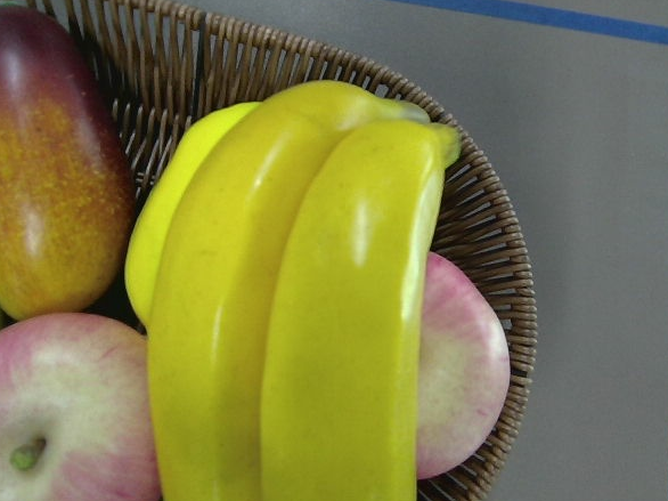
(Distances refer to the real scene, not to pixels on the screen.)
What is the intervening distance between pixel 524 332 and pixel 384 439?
0.372ft

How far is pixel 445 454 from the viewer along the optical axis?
6.80 inches

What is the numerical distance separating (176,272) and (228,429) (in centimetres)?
4.2

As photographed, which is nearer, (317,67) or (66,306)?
(66,306)

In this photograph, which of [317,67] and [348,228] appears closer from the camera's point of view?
[348,228]

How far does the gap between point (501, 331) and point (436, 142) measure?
0.075 metres

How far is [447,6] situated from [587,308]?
16.8 centimetres

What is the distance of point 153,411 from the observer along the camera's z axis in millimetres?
141

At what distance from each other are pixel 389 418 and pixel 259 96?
0.156m

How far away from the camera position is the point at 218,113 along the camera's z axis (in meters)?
0.186

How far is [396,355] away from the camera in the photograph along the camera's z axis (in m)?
0.117

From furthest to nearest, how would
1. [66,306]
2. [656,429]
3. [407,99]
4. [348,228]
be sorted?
[656,429] → [407,99] → [66,306] → [348,228]

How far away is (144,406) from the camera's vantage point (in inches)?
6.48

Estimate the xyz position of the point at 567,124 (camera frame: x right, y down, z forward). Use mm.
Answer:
(119, -64, 266)

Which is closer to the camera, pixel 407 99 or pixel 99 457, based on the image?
pixel 99 457

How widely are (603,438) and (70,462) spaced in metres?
0.232

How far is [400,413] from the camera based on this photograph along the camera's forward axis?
118 millimetres

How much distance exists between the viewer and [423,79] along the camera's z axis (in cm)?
26.2

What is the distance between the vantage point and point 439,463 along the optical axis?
6.86 inches

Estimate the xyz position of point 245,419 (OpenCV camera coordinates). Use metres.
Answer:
(-0.021, 0.041, 0.128)

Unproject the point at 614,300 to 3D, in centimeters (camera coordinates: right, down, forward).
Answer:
(13.9, 2.5, 26.0)

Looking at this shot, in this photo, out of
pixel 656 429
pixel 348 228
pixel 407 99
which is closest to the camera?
pixel 348 228

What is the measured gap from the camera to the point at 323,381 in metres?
0.116
